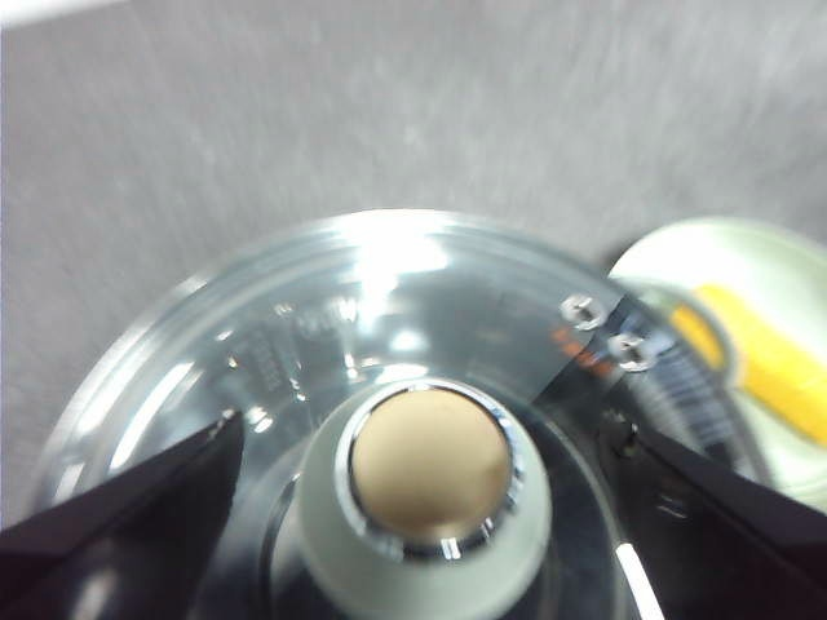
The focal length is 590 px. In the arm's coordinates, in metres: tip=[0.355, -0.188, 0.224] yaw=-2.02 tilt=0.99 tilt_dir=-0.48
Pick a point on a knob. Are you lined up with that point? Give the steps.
Knob: pixel (430, 468)
Going straight down, the gripper lands at: (420, 449)
Error right in the picture ~ 0.003 m
Error up in the picture ~ -0.004 m
Picture right, in the arm's axes = (cos(yaw), sin(yaw)) = (cos(-2.02), sin(-2.02)) = (-0.434, -0.901)
Picture up, in the arm's axes = (-sin(yaw), cos(yaw)) = (0.901, -0.434)
Move = error right * picture right + error up * picture up = 0.003 * (-0.434, -0.901) + (-0.004) * (0.901, -0.434) = (-0.005, -0.001) m
Target = tip + move = (0.355, -0.188) + (-0.005, -0.001) = (0.350, -0.189) m
Distance to move = sqrt((-0.005)**2 + (-0.001)**2) = 0.005 m
Lined up (within 0.02 m)? 0.005 < 0.02, so yes
